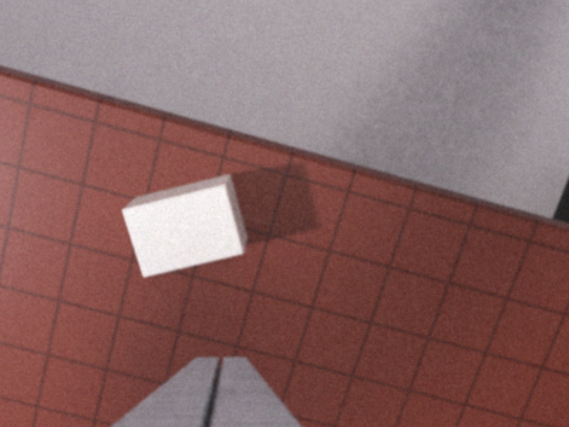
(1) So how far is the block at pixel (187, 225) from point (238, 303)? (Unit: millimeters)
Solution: Looks like 69 mm.
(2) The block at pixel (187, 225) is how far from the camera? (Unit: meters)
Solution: It's about 0.31 m away.
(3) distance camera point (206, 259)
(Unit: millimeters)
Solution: 314 mm, roughly.
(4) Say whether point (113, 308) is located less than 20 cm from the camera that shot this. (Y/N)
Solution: N.
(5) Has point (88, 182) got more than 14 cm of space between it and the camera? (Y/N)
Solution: Y.
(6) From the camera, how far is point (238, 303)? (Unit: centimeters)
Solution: Roughly 35 cm from the viewpoint.
